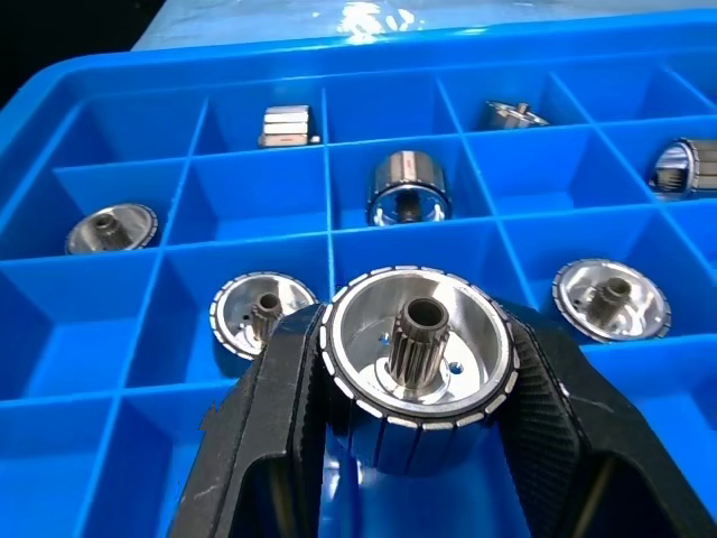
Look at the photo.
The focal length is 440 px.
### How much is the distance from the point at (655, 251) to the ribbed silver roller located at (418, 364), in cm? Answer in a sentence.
I'd say 11.5 cm.

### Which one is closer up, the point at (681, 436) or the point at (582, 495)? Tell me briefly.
the point at (582, 495)

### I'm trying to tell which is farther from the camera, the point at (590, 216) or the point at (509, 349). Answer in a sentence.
I'd go with the point at (590, 216).

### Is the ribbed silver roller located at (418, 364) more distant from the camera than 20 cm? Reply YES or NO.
NO

